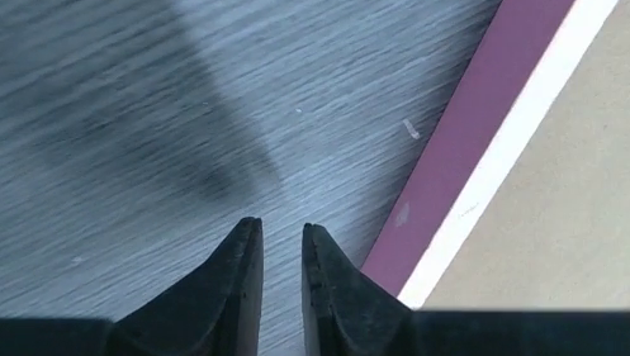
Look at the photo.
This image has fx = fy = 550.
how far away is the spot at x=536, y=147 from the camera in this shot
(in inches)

7.3 inches

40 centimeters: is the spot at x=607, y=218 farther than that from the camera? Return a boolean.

false

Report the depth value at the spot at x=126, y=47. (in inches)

4.3 inches

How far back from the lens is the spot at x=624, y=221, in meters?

0.256 meters

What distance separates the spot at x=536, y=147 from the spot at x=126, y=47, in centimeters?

13.7 centimeters

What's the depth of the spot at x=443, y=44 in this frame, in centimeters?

14.7 centimeters

